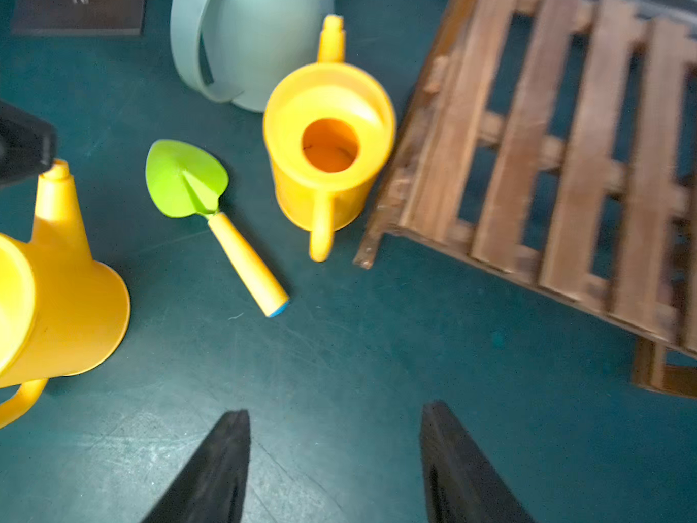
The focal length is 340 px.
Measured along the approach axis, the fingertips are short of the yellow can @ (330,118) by 21 centimeters.
